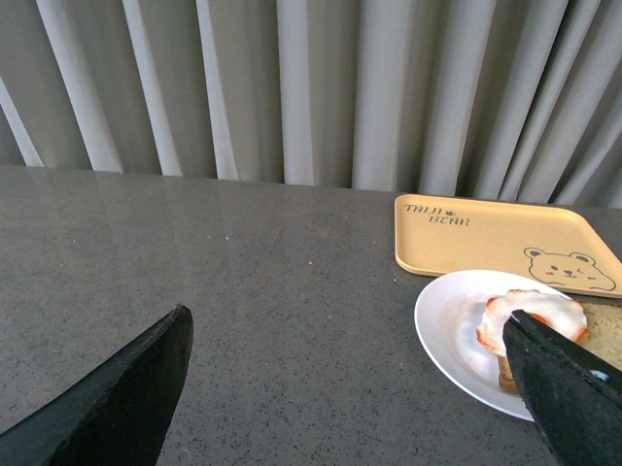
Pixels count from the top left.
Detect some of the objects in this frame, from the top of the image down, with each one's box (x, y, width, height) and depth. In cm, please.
gray curtain: [0, 0, 622, 208], 61.4 cm
yellow bear tray: [395, 194, 227, 103], 56.4 cm
white plate: [414, 270, 152, 151], 43.0 cm
fried egg: [476, 289, 112, 68], 36.6 cm
brown bread slice: [498, 302, 124, 92], 40.8 cm

